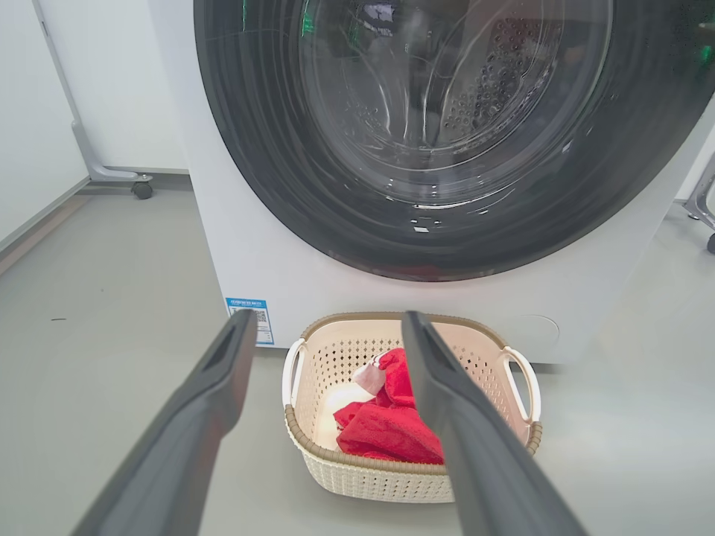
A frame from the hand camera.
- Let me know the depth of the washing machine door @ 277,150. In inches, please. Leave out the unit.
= 15.2
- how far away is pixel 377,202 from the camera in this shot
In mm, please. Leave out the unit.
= 431
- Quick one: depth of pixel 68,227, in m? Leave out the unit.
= 0.951
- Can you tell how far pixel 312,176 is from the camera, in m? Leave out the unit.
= 0.408
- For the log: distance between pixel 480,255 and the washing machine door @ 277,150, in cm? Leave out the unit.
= 25.4
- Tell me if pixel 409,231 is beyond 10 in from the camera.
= yep
